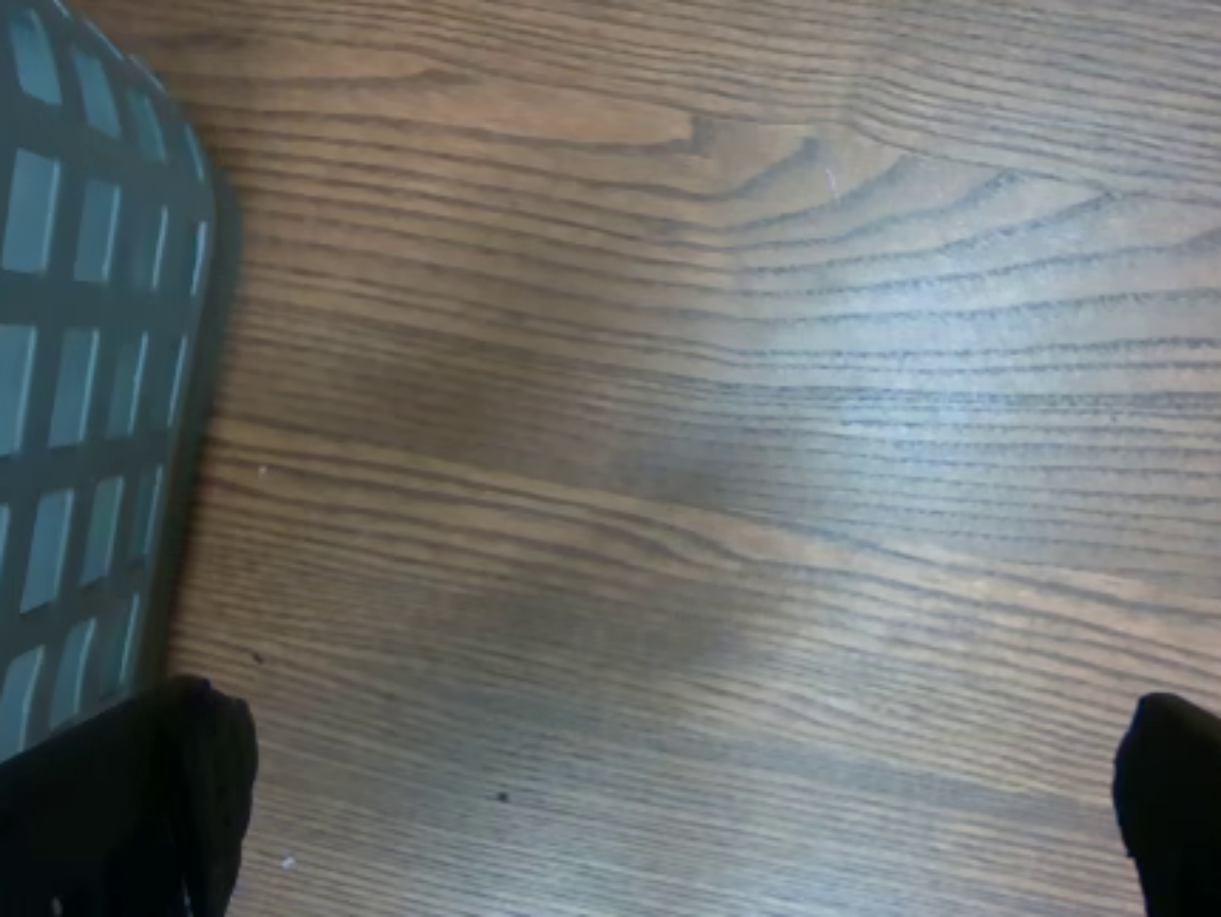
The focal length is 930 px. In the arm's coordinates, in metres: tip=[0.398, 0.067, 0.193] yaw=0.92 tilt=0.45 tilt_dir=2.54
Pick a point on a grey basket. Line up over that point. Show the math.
Grey basket: pixel (1, 234)
Spot straight below the gripper: (681, 513)
Gap right in the image ≈ -0.123 m
Gap up in the image ≈ 0.065 m
Image right, in the arm's axes = (cos(yaw), sin(yaw)) = (cos(0.92), sin(0.92)) = (0.606, 0.796)
Image up, in the arm's axes = (-sin(yaw), cos(yaw)) = (-0.796, 0.606)
Move = gap right · image right + gap up · image up = -0.123 · (0.606, 0.796) + 0.065 · (-0.796, 0.606) = (-0.126, -0.059) m
Goal = tip + move = (0.398, 0.067) + (-0.126, -0.059) = (0.272, 0.008) m
Length of the move = √((-0.126)² + (-0.059)²) = 0.139 m
Lined up already (within 0.02 m)? 0.139 ≥ 0.02, so no
